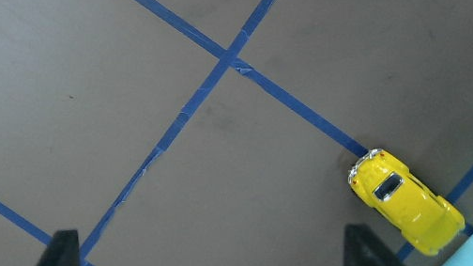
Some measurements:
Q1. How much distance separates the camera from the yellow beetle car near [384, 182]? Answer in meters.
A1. 0.360 meters

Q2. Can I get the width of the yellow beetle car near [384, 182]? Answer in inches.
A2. 1.6 inches

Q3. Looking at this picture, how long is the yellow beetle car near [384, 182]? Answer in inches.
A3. 3.9 inches

